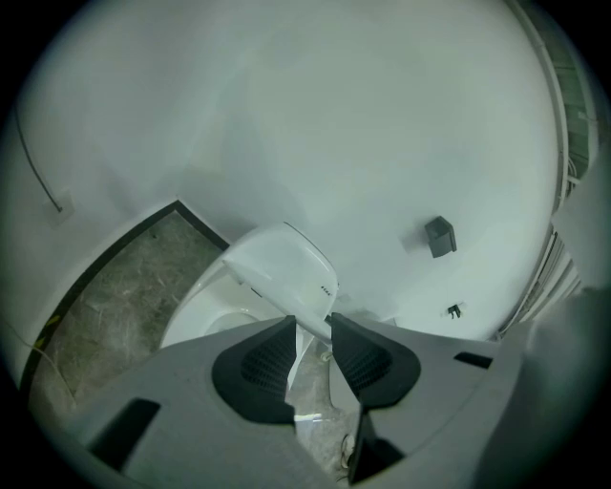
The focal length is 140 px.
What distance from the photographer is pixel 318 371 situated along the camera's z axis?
86.9 centimetres

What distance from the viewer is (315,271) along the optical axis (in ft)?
1.520

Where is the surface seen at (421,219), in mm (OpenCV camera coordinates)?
(524, -124, 581)

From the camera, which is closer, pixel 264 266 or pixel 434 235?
pixel 264 266

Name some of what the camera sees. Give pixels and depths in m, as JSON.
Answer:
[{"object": "lid", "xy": [282, 267], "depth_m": 0.458}, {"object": "dark holder", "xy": [438, 236], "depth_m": 0.531}]

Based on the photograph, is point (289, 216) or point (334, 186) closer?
point (334, 186)

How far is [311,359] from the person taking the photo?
0.893 metres

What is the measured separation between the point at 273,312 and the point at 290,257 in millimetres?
180

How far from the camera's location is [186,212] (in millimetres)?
696

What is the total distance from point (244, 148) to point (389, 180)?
0.589 meters

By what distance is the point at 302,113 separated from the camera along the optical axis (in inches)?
15.65

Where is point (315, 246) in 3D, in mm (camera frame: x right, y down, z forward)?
(15, 5, 464)

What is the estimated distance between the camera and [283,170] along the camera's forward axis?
21.03 inches

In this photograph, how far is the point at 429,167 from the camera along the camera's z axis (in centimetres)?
44.2

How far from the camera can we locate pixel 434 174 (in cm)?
45.1

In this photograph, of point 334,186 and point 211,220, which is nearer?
point 334,186

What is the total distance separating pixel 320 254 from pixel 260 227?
208 millimetres

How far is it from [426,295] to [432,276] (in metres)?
0.231
